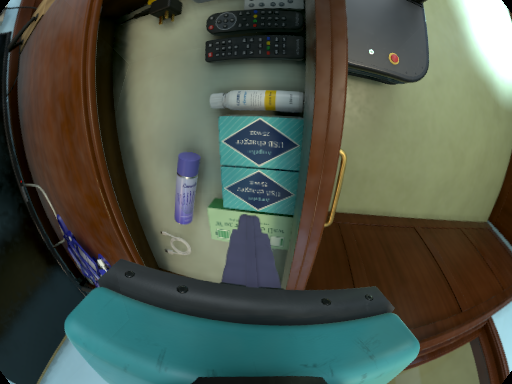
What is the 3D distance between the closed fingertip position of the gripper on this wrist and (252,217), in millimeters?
14

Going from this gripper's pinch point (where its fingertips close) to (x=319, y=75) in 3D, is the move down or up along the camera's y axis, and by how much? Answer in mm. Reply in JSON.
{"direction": "up", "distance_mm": 150}

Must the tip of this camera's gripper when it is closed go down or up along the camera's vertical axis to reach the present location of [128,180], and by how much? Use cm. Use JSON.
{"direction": "up", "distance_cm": 6.9}

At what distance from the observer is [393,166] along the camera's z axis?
87.0cm

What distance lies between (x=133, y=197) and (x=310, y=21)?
1.920 ft

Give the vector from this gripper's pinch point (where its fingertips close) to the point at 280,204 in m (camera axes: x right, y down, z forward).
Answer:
(0.055, -0.013, 0.146)

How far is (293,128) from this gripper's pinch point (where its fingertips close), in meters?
0.173

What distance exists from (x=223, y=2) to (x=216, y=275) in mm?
717

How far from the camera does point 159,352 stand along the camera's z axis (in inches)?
1.28

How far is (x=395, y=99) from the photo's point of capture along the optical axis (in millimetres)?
708

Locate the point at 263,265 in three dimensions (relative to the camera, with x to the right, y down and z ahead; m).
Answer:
(0.005, 0.045, 0.108)

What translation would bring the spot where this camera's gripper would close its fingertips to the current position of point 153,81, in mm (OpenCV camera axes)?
(-213, -276, 111)

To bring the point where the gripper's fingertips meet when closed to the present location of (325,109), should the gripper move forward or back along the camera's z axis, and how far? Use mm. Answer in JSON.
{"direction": "back", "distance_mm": 38}

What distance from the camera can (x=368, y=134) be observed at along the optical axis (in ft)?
2.725

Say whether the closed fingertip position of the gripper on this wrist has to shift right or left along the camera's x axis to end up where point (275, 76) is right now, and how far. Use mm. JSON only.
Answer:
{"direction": "right", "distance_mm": 42}

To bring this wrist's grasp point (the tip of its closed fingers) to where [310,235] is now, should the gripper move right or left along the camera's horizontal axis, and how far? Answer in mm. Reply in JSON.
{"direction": "right", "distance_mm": 81}

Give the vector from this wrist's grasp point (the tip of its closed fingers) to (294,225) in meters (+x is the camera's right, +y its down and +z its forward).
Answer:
(0.076, 0.023, 0.118)

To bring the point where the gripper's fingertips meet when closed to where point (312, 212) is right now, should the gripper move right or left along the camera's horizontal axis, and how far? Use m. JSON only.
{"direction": "right", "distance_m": 0.078}

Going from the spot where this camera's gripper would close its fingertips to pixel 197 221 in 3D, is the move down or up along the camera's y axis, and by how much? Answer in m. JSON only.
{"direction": "down", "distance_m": 0.039}

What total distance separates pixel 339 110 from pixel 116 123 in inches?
20.00
